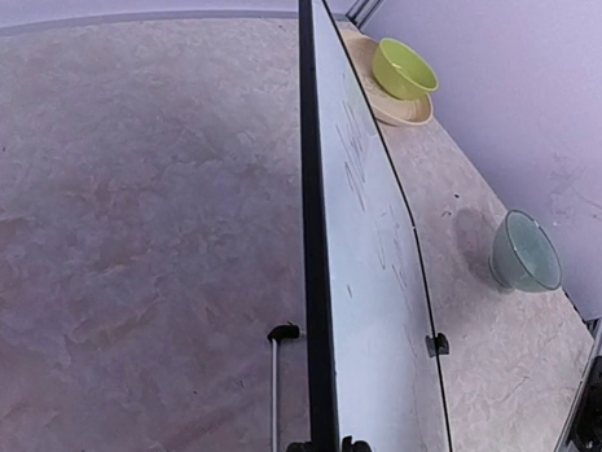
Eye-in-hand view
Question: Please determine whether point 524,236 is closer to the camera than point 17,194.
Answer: No

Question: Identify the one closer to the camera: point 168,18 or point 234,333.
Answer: Point 234,333

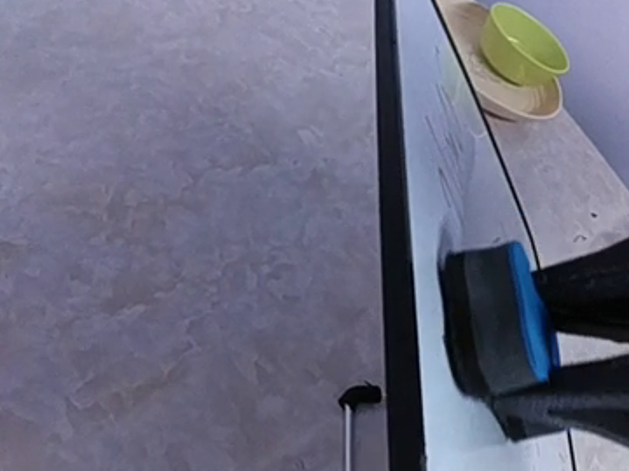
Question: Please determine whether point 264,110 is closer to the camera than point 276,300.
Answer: No

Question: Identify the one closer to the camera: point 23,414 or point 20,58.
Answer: Point 23,414

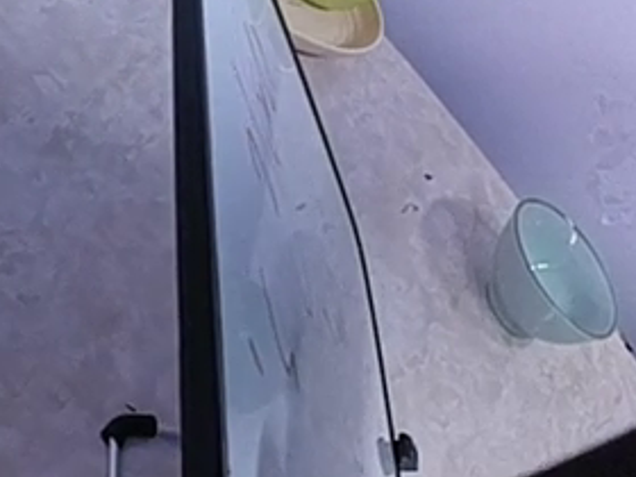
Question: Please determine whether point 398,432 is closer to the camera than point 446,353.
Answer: Yes

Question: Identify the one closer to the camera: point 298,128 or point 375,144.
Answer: Point 298,128

